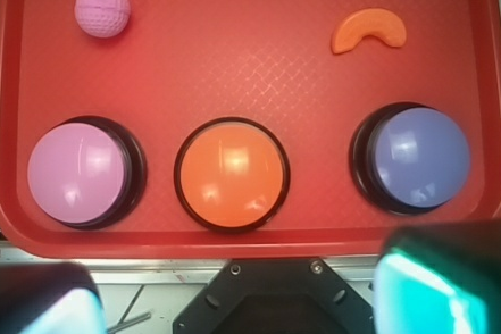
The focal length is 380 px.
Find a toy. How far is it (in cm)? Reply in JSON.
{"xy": [367, 30], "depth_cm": 30.0}
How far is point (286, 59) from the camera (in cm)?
30.7
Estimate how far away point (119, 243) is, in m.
0.285
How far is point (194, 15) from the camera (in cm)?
31.0
